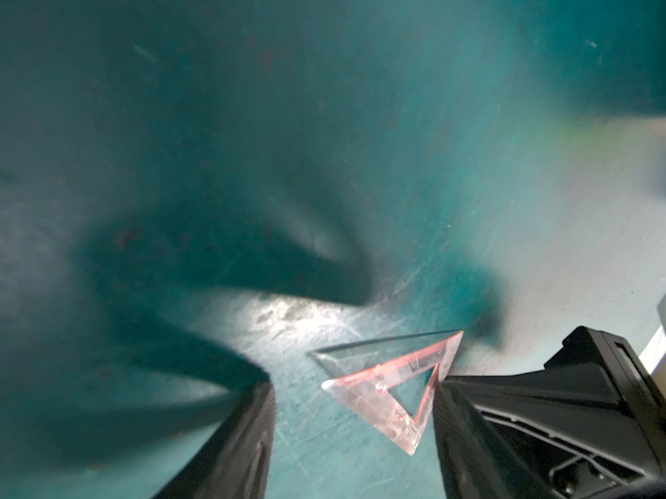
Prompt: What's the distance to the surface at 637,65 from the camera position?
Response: 12.2 cm

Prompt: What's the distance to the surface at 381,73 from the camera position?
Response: 7.2 cm

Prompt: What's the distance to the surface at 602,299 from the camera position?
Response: 24.3 cm

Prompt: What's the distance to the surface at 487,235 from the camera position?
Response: 12.1 cm

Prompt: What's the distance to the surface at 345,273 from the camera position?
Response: 9.3 cm

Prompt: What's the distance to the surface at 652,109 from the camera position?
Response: 14.6 cm

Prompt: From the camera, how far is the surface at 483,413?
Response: 13.8 cm

